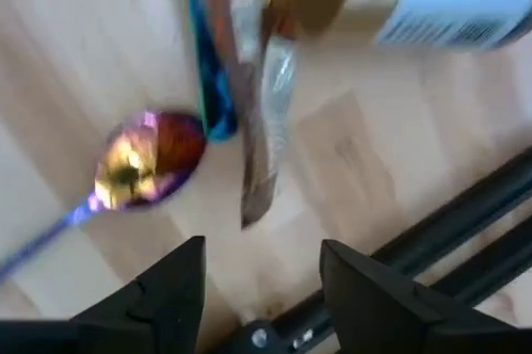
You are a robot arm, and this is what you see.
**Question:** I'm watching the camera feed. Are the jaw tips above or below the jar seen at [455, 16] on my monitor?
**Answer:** below

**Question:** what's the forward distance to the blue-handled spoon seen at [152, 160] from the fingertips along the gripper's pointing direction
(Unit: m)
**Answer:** approx. 0.081 meters

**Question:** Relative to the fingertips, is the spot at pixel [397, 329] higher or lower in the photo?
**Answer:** lower

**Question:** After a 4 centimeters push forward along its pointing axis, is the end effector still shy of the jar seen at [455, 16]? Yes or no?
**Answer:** yes

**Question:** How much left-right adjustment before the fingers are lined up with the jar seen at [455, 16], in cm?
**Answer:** 9.2 centimeters right

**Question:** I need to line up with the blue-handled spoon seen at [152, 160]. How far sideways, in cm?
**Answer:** 5.2 centimeters left

